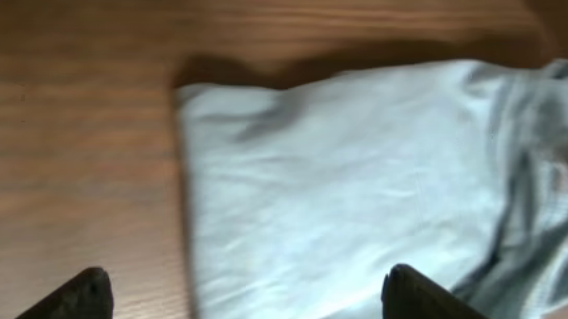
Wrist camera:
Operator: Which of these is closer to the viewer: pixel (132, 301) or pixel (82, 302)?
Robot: Pixel (82, 302).
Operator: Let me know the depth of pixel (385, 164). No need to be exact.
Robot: Approx. 258 mm.
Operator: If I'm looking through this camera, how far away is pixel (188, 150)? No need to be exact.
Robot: Approx. 211 mm.
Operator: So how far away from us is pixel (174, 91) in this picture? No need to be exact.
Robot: Approx. 209 mm.
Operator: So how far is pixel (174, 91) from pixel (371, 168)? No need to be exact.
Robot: Approx. 121 mm.
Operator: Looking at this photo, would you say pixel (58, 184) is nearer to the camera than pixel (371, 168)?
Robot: Yes.
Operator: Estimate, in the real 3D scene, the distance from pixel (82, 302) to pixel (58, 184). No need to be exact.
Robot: Approx. 129 mm.
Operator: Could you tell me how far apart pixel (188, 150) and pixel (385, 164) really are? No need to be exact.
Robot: Approx. 117 mm.
